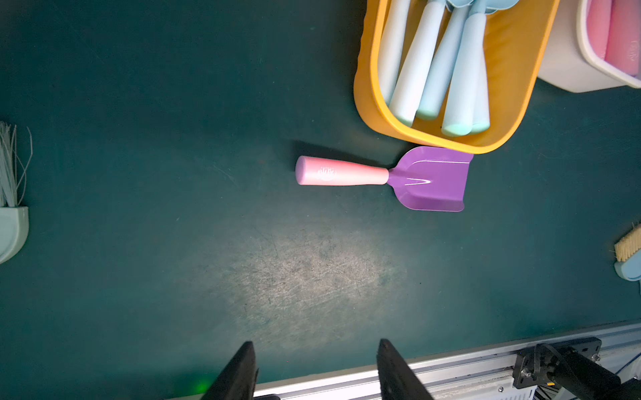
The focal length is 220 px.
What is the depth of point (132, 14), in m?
0.18
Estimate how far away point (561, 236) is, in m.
0.36
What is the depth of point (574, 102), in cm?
30.9
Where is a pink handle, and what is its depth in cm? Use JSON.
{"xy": [381, 177], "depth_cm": 24.4}
